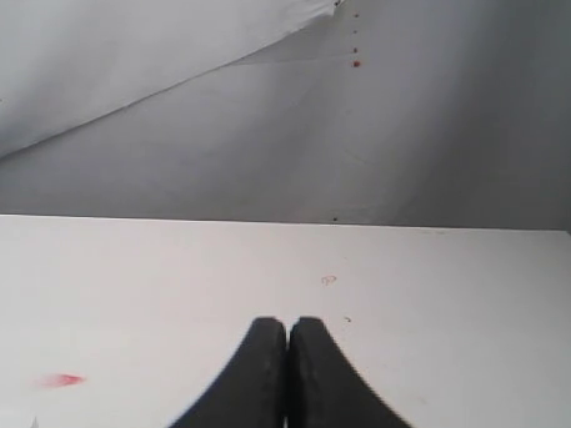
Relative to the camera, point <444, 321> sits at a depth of 52.1 centimetres.
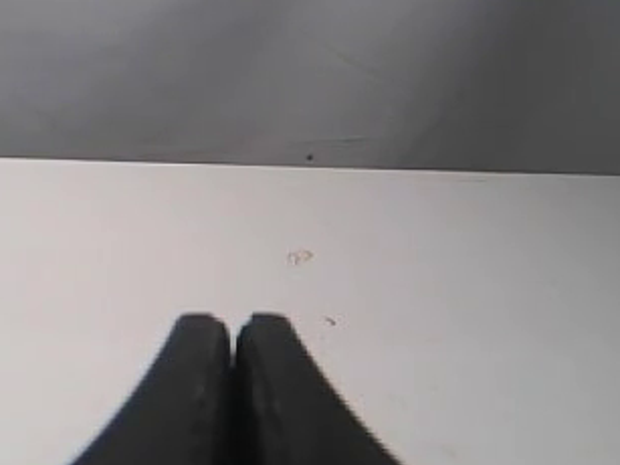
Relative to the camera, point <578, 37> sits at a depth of 86.7 centimetres.
